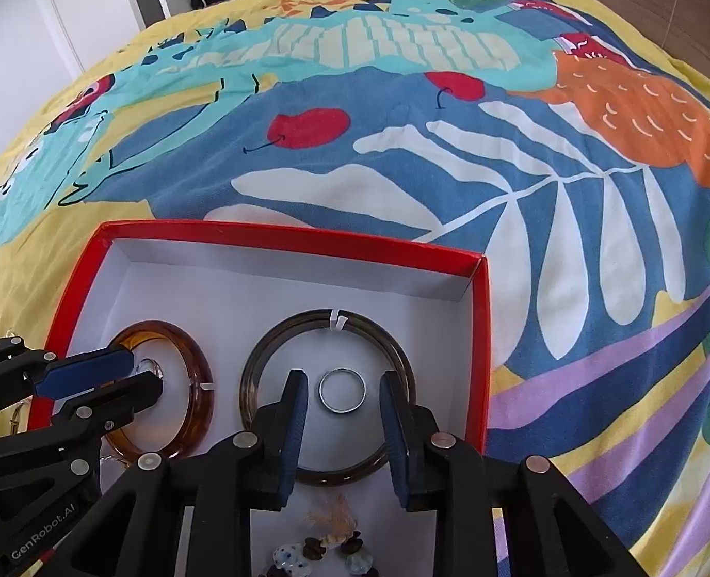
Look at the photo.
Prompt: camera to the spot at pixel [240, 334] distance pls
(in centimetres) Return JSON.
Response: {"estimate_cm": 14.2}

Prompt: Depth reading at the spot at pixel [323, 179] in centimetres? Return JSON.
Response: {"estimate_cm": 16.8}

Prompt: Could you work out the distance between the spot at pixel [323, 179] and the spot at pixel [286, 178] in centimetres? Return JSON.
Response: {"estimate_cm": 2.3}

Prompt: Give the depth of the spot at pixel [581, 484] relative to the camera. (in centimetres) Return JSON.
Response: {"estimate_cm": 9.5}

